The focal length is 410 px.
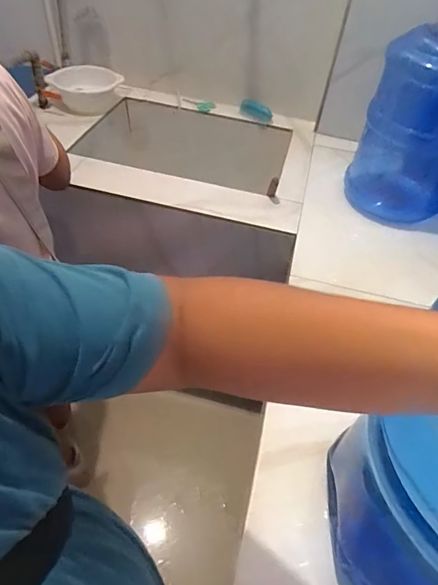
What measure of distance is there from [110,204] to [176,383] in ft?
2.63

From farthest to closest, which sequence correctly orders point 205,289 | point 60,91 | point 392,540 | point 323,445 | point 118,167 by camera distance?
point 60,91, point 118,167, point 323,445, point 392,540, point 205,289

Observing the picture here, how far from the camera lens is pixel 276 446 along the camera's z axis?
2.021 feet

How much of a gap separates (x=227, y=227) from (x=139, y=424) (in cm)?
93.5

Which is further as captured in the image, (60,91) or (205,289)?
(60,91)

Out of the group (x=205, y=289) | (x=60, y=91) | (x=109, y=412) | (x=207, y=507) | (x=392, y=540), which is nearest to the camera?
(x=205, y=289)

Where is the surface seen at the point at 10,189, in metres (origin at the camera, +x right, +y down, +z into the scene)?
(-0.319, -0.158, 0.623)

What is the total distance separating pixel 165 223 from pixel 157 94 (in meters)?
0.67

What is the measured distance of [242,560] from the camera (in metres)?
0.52

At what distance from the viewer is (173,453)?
1520 millimetres

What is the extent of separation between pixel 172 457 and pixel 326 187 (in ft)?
3.59

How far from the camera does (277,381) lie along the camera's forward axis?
11.52 inches

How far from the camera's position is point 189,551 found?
133.5 cm

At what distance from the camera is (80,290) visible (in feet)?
0.90

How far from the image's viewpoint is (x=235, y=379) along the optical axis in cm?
31.3

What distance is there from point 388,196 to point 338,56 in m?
0.46

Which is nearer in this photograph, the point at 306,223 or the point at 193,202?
the point at 193,202

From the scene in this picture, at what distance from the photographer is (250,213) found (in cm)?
102.8

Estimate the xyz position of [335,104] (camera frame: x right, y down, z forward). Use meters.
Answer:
(0.375, -0.604, 1.306)

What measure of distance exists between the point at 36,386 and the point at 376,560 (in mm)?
398

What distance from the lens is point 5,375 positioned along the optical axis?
235 millimetres

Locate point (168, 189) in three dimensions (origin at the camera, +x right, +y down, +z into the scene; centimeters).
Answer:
(-12.8, -26.2, 103.3)
